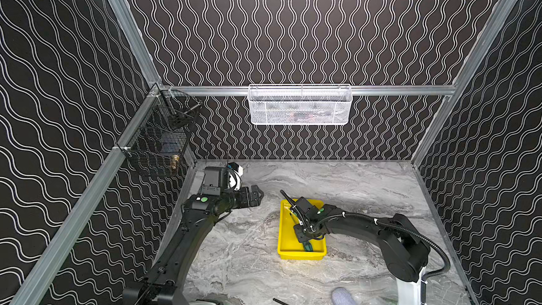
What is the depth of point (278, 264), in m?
0.89
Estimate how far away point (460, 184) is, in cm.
92.4
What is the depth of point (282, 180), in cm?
115.1
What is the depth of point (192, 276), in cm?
86.3
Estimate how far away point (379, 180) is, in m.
1.15
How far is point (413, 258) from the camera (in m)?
0.51
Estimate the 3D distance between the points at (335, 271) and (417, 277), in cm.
39.4
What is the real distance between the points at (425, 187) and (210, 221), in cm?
107.4
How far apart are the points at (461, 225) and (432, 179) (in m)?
0.28
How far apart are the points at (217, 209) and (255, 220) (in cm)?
44.0
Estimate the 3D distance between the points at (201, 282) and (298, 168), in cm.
66.7
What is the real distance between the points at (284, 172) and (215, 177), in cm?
60.8
